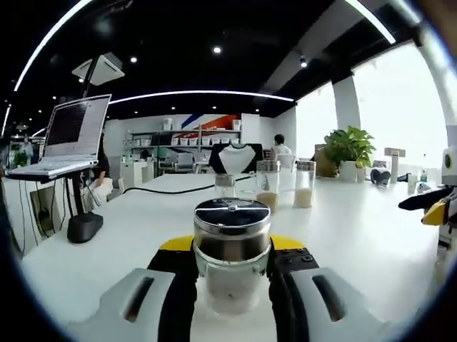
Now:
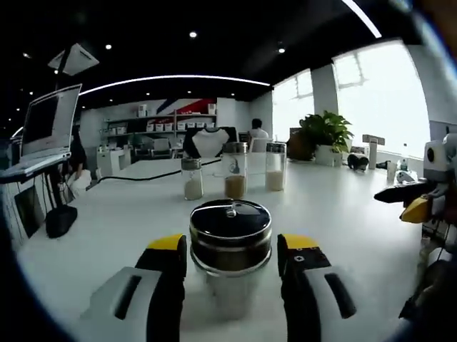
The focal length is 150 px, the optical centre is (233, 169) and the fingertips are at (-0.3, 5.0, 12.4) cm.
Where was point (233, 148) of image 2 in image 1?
[267, 166]
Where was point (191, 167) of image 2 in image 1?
[224, 183]
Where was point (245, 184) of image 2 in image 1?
[276, 201]
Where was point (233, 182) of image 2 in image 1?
[264, 199]
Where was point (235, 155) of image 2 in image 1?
[268, 173]
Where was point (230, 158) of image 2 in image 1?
[263, 176]
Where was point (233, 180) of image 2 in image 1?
[265, 197]
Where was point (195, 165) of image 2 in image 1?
[229, 182]
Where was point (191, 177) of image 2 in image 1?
[223, 193]
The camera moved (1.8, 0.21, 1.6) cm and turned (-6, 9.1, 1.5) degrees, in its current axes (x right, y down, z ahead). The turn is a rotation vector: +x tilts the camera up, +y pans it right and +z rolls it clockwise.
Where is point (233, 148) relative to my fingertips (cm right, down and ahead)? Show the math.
In image 1: (267, 166)
Lens distortion: small
Corrected for the turn = (267, 166) rotated by (6, -9.1, -1.5) degrees = (242, 150)
Parallax in x = 242 - 233 = 9 px, too small to triangulate
Depth ≈ 30.4 cm
Right of the camera = (x - centre x) × depth / focal length = (233 - 233) × 30.4 / 150 = 0.0 cm
Down from the camera = (y - centre y) × depth / focal length = (148 - 169) × 30.4 / 150 = -4.3 cm
From the fingertips = (right, down, depth) - fingertips = (0.0, -4.3, 30.4) - (-0.3, 5.0, 12.4) = (0.3, -9.3, 18.0) cm
Would closing now pinch that exact spot? no
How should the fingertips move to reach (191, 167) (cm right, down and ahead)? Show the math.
In image 1: (224, 183)
Lens distortion: small
Corrected for the turn = (224, 183) rotated by (6, -9.1, -1.5) degrees = (200, 168)
Parallax in x = 200 - 191 = 9 px, too small to triangulate
Depth ≈ 30.0 cm
Right of the camera ≈ -8.8 cm
Down from the camera ≈ -0.6 cm
From the fingertips = (right, down, depth) - fingertips = (-8.8, -0.6, 30.0) - (-0.3, 5.0, 12.4) = (-8.5, -5.6, 17.6) cm
Would closing now pinch that exact spot? no
